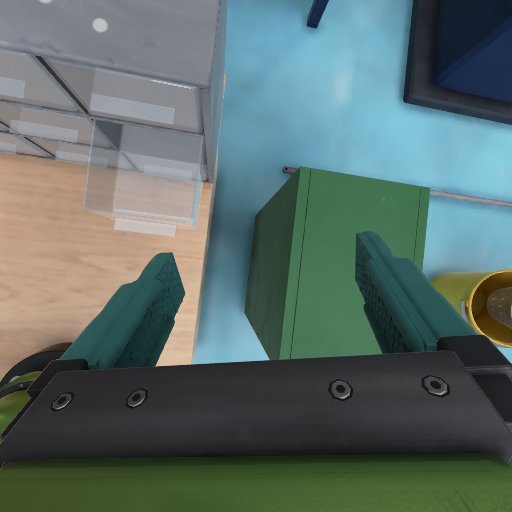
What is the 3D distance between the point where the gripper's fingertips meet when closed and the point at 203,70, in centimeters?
17.4

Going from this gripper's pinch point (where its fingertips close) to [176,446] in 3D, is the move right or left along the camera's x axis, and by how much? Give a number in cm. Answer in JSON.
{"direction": "left", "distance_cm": 1.9}

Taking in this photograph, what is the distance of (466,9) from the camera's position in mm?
1055

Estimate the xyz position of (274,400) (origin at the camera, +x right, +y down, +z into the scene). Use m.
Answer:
(0.004, 0.029, 0.057)

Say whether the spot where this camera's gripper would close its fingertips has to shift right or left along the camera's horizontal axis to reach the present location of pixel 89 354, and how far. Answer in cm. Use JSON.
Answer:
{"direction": "left", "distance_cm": 5.7}

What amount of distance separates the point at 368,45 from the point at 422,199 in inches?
41.22

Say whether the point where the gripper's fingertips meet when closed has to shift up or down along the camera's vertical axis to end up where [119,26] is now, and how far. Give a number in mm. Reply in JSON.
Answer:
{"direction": "up", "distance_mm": 180}

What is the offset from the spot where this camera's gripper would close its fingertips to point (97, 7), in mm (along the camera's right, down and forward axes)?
(-124, -193, 61)

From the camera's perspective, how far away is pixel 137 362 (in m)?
0.108

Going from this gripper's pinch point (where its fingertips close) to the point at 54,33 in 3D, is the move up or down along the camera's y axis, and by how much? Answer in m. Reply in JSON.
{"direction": "up", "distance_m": 0.170}

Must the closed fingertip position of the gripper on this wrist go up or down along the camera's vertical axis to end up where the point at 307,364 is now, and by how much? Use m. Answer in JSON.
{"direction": "down", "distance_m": 0.019}

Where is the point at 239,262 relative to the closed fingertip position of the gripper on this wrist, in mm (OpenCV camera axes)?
(-71, 21, 996)

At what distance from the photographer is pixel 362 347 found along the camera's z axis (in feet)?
1.840

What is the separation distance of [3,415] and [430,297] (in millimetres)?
454

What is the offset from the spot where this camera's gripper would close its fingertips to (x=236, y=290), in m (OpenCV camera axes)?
(-0.083, 0.134, 0.993)

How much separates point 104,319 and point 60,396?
4.3 cm

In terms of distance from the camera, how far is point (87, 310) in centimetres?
49.0

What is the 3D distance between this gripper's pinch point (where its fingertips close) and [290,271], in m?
0.394

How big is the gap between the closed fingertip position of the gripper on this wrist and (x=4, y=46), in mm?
252

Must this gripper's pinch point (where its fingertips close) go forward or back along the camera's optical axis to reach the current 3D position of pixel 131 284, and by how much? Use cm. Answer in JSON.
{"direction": "back", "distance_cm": 2.8}
